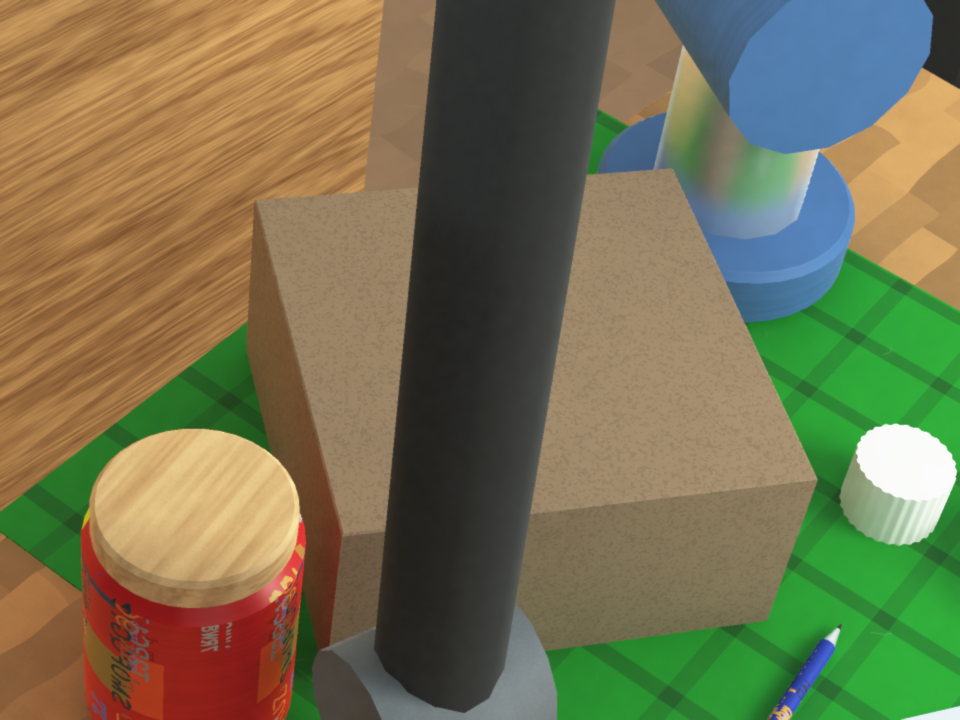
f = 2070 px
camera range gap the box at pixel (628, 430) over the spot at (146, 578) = 11.2 cm
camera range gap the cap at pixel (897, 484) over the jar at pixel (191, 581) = 19.8 cm
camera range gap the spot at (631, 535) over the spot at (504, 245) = 27.2 cm
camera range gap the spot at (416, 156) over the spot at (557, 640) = 119.2 cm
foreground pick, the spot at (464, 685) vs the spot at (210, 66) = the spot at (464, 685)
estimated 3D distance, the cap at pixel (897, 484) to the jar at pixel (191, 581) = 35.2 cm
